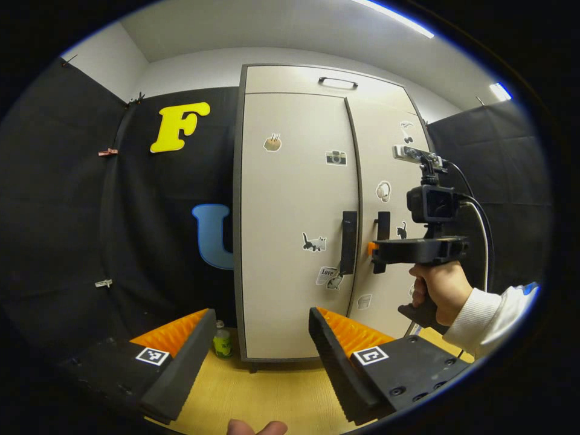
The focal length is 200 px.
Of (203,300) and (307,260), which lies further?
(203,300)

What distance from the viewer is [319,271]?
0.411 metres

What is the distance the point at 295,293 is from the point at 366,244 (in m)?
0.204

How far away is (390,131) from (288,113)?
277mm

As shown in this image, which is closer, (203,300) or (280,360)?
(280,360)

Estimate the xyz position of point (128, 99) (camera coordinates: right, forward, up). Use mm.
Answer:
(-907, 623, 821)

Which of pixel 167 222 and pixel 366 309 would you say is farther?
pixel 167 222

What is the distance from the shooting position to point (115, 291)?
0.588m

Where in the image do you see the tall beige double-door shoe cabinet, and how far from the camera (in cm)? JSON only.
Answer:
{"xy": [292, 241], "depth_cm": 40.4}

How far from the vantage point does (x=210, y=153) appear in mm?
746

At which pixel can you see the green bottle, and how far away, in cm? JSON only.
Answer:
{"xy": [222, 341], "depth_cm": 53.1}

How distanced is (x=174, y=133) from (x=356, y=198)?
83.7 centimetres

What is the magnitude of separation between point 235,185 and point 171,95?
90.2 centimetres

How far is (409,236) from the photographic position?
42.4 cm

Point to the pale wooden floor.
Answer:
(261, 393)

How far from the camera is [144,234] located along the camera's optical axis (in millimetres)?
680

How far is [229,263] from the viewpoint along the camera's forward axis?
74.8 cm

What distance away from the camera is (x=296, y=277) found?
0.407 meters

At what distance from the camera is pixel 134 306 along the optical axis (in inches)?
25.08

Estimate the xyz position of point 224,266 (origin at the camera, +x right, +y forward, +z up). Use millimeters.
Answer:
(-268, 746, -234)
